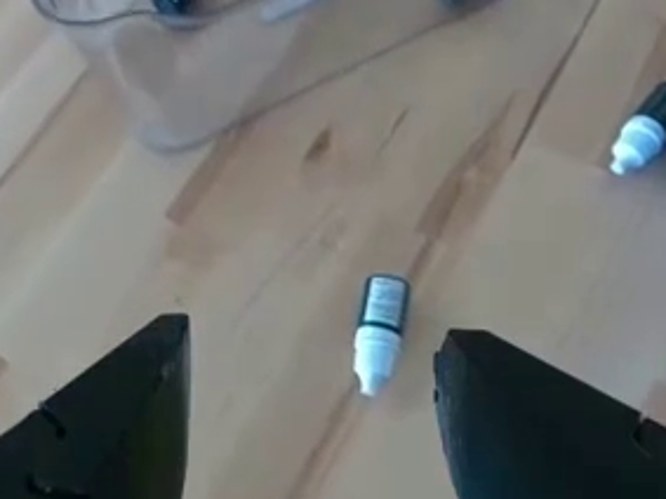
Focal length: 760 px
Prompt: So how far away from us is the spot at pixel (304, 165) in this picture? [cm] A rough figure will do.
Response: The depth of the spot at pixel (304, 165) is 37 cm.

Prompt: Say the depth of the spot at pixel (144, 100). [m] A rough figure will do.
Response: In camera coordinates, the spot at pixel (144, 100) has a depth of 0.39 m.

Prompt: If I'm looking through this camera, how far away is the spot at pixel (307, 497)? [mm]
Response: From where the picture was taken, the spot at pixel (307, 497) is about 299 mm away.

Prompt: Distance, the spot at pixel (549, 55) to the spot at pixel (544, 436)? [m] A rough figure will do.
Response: Going straight from the spot at pixel (549, 55) to the spot at pixel (544, 436) covers 0.33 m.

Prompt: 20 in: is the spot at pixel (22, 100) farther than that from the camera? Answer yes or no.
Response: no

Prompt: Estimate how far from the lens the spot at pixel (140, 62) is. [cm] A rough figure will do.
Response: In this image, the depth of the spot at pixel (140, 62) is roughly 41 cm.

